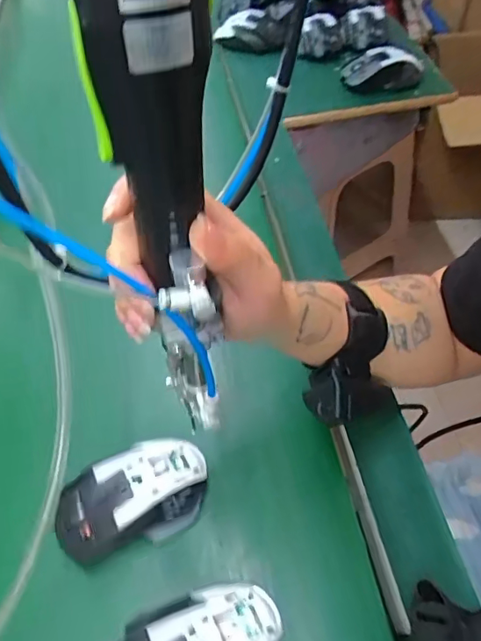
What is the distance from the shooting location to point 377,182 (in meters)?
1.534

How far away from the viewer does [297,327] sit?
341 mm

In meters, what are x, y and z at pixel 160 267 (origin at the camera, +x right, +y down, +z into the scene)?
(-0.041, -0.027, 0.270)

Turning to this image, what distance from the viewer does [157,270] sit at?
270 millimetres

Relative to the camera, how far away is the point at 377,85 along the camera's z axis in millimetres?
735

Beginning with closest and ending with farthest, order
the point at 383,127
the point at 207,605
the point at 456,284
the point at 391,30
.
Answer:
the point at 207,605
the point at 456,284
the point at 383,127
the point at 391,30

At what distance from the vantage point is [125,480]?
386mm

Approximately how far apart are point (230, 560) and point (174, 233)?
0.892 feet

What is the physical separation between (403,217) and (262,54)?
2.468 ft

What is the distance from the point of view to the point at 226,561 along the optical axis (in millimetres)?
400

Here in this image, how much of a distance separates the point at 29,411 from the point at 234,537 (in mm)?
301

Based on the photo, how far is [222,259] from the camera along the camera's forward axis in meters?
0.242

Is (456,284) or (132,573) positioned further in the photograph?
(456,284)

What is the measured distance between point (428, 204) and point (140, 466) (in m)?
1.356

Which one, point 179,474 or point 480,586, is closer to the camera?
point 179,474

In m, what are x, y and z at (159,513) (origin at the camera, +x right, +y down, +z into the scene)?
(-0.059, 0.141, 0.381)

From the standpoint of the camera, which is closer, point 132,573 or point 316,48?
point 132,573

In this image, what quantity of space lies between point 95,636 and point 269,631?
0.407 ft

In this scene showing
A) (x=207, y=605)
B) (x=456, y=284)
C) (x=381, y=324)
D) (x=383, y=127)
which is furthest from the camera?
(x=383, y=127)

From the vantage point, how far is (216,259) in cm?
23.9

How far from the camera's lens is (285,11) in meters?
0.896

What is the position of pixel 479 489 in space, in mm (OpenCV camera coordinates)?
(236, 167, 515)

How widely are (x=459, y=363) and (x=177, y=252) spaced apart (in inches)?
11.57
